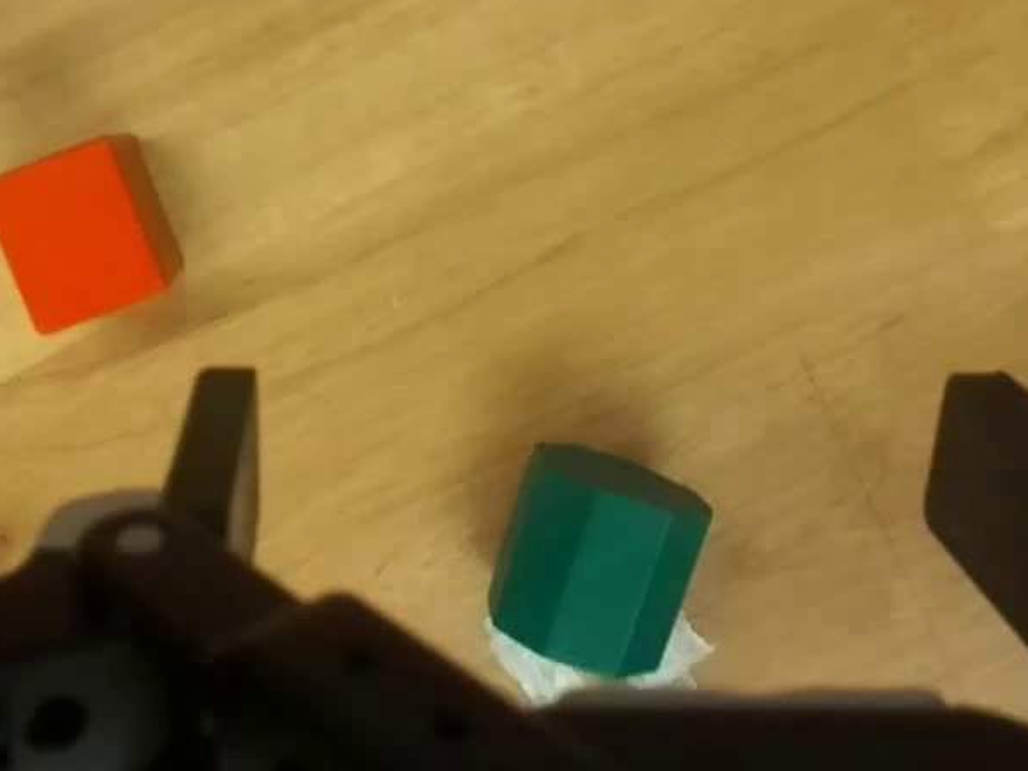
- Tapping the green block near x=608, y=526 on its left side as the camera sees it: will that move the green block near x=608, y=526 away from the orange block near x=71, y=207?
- Yes.
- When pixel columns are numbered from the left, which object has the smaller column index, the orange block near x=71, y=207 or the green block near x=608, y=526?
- The orange block.
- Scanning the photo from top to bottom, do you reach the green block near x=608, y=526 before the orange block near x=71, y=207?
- No.
